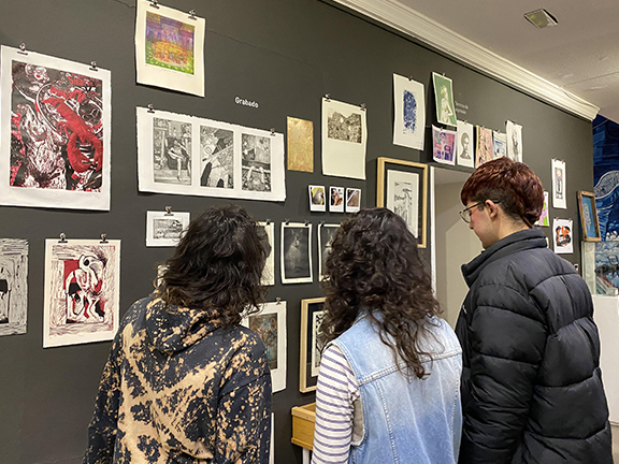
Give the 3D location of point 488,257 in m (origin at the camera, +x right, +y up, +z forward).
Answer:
(0.56, -0.08, 1.57)

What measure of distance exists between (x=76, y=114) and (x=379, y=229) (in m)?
1.18

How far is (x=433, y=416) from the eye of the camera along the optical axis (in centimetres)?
118

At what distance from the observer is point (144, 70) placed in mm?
1891

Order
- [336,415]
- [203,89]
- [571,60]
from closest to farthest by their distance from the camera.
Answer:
[336,415], [203,89], [571,60]

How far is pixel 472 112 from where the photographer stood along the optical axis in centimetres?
364

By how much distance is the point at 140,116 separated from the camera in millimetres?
1872

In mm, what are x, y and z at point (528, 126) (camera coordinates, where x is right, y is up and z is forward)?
(1868, 905, 4294)

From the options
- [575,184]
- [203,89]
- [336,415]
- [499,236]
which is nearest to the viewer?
[336,415]

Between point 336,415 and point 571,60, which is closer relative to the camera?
point 336,415

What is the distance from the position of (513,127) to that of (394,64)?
1.54 m

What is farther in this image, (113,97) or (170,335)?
(113,97)

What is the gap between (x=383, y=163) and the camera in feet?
9.36

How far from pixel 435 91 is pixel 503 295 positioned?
2.14 metres

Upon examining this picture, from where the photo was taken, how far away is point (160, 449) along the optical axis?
1132mm

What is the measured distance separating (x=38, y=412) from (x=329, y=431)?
1.08 metres

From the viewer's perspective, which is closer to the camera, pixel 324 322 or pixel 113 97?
pixel 324 322

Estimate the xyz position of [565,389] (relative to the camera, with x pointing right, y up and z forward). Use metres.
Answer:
(0.71, -0.43, 1.40)

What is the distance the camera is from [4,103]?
156cm

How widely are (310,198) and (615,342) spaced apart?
3597 mm

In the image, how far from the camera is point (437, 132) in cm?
325

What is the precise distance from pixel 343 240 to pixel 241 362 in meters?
0.37

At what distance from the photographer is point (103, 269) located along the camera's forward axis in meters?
1.77
